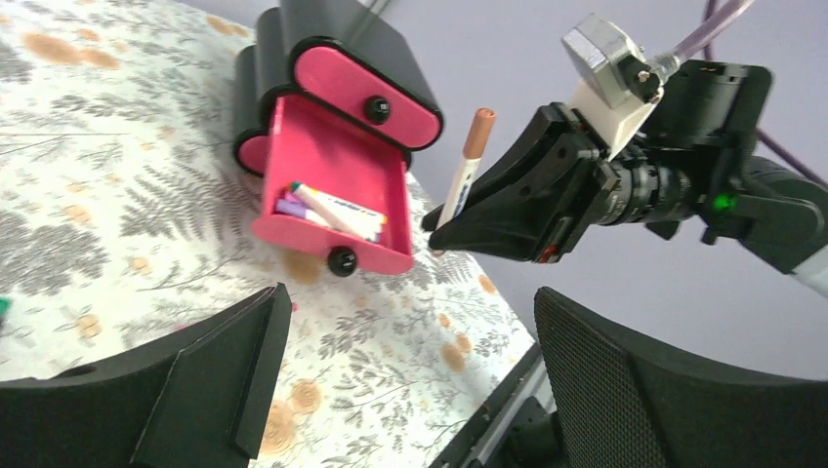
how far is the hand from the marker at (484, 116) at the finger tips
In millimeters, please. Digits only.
137
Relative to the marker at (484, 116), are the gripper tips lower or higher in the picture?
lower
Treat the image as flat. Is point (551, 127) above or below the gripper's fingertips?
above
